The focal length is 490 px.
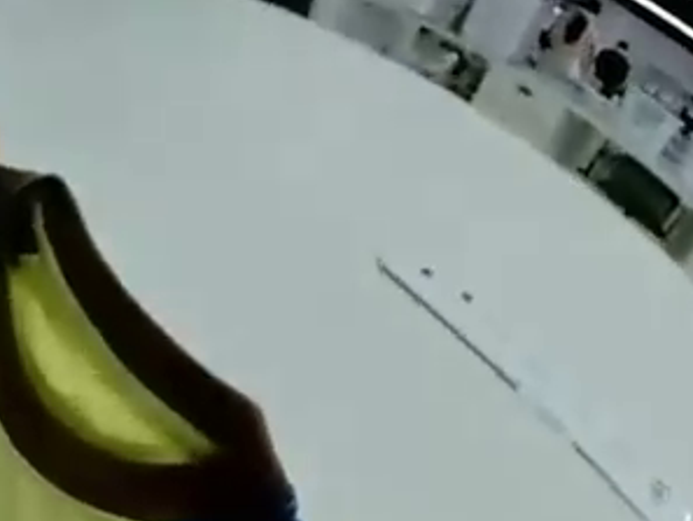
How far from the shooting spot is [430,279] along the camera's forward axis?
0.350 meters

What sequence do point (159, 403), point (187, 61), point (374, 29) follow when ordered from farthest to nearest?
1. point (374, 29)
2. point (187, 61)
3. point (159, 403)

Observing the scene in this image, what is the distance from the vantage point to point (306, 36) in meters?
0.899

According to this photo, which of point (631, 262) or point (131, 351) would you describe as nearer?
point (131, 351)

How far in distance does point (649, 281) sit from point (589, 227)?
0.110 meters

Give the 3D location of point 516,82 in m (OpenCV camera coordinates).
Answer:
(0.757, -0.802, 2.015)

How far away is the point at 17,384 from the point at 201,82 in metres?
0.440

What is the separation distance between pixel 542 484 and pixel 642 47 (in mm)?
8593

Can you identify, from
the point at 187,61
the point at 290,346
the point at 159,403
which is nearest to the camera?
the point at 159,403

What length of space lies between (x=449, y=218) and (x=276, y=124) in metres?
0.190

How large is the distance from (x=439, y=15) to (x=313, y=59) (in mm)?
1920

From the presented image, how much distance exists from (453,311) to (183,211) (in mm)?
192

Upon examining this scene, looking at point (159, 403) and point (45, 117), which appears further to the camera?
point (45, 117)

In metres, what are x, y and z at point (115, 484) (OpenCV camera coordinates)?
(-0.072, 0.069, 0.132)

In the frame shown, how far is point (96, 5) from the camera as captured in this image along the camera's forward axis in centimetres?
72.1

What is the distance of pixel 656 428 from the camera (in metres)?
0.323

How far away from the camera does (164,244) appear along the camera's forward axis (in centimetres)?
27.9

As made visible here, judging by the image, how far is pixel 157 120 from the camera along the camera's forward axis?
407 millimetres

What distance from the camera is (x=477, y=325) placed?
328 mm

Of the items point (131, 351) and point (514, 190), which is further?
point (514, 190)

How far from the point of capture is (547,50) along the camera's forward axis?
12.674 ft

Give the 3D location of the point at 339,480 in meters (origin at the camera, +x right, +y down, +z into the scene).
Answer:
(-0.002, 0.094, 0.199)

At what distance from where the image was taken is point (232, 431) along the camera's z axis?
0.454ft
